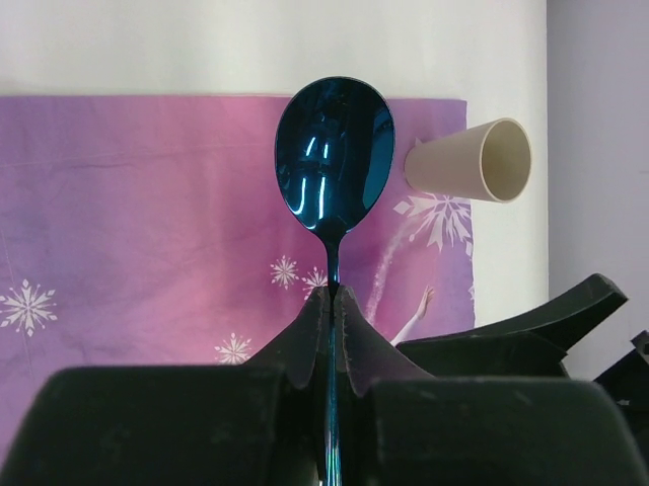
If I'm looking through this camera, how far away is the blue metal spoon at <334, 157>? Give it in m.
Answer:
approximately 0.132 metres
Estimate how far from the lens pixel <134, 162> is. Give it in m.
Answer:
approximately 0.346 metres
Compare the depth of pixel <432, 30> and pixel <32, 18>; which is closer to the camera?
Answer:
pixel <32, 18>
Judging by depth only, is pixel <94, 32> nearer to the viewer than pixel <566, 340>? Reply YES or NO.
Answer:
NO
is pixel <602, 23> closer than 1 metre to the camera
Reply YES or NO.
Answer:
YES
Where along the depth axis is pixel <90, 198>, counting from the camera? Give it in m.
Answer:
approximately 0.332 metres
